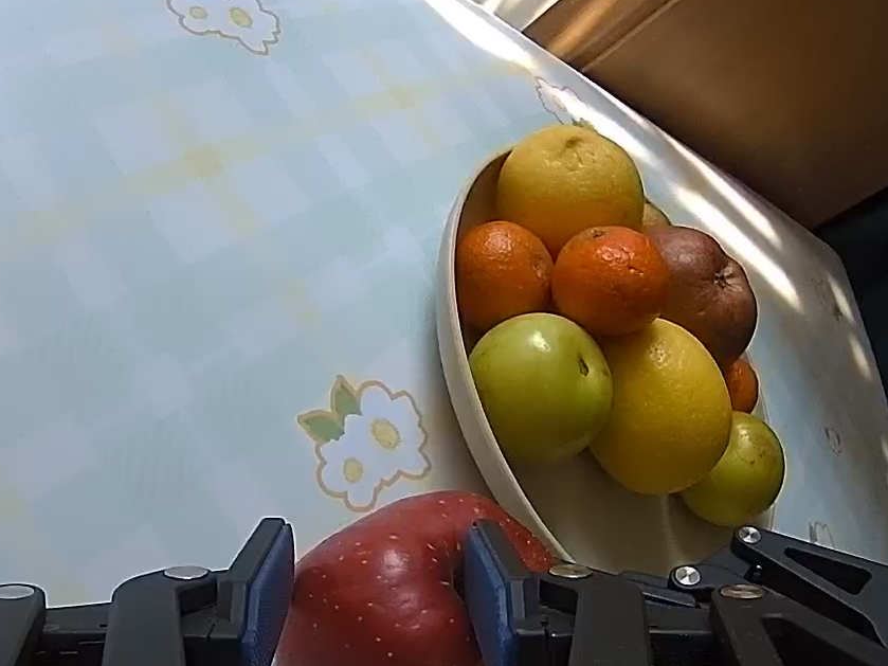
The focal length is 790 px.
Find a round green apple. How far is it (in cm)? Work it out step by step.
Pixel: (539, 373)
Opposite edges: (520, 316), (570, 455)
Span in pixels = √((570 − 520)² + (455 − 316)²) = 148 px
Real span ≈ 4.5 cm
Depth = focal length × real span / span in pixels = 790 × 4.5 / 148 = 24.0 cm
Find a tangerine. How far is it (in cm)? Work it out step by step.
Pixel: (504, 268)
Opposite edges: (456, 275), (550, 275)
Span in pixels = 550 − 456 = 94 px
Real span ≈ 3.1 cm
Depth = focal length × real span / span in pixels = 790 × 3.1 / 94 = 26.1 cm
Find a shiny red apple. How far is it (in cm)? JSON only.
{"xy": [380, 660], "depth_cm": 13.7}
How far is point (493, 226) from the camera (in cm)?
25.8
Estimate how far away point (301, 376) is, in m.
0.23
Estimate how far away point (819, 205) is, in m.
0.60
